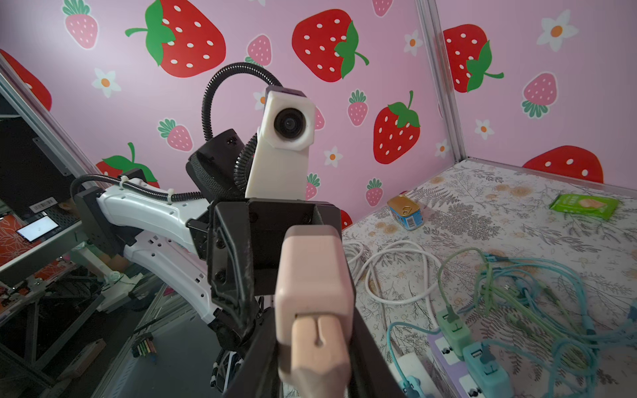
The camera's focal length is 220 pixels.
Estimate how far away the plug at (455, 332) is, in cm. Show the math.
Actual span ≈ 3.0 cm
Edge pixels: (445, 338), (467, 326)
Span in pixels = √((467 − 445)² + (338 − 326)²) = 25 px
Distance = focal length × actual span ÷ span in pixels = 220 × 3.0 ÷ 25 = 26.4 cm
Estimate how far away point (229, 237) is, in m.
0.126
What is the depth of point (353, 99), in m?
0.683
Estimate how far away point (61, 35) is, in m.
0.518
